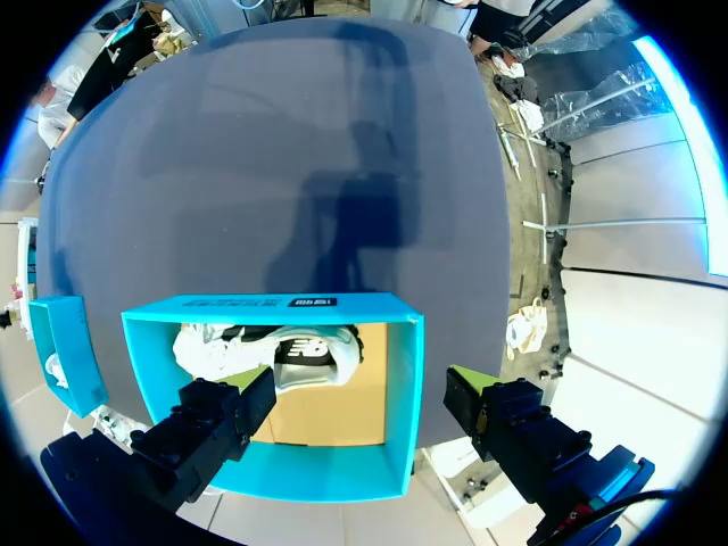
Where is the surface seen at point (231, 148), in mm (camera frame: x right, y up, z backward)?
(-220, 219, -318)

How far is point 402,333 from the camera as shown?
0.931ft

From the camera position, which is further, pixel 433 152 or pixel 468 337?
pixel 468 337

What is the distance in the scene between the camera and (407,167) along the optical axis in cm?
35.2

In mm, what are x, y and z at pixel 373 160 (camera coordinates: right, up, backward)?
(18, 184, -345)

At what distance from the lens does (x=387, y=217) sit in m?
0.35

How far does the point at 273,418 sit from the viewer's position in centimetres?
35.6

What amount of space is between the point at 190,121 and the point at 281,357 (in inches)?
18.48

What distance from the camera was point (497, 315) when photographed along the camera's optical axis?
39.1 cm

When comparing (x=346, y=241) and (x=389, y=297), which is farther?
(x=346, y=241)

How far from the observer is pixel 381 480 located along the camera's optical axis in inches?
11.24

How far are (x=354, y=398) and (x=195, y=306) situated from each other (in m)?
0.28

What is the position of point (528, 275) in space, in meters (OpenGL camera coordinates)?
(1.039, 0.016, -1.249)

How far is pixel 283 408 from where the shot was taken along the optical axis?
1.174 feet

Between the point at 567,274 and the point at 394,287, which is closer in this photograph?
the point at 394,287

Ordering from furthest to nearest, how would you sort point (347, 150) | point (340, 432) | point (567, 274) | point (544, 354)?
point (544, 354) > point (567, 274) > point (340, 432) > point (347, 150)

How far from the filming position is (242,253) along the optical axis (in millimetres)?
336

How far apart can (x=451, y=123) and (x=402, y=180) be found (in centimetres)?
16.4

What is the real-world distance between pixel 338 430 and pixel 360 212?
1.233 ft

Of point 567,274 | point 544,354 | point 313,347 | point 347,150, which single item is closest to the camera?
point 313,347

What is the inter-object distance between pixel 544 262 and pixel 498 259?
4.278 feet

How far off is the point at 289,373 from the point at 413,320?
18.1cm

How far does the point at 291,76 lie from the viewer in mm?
314
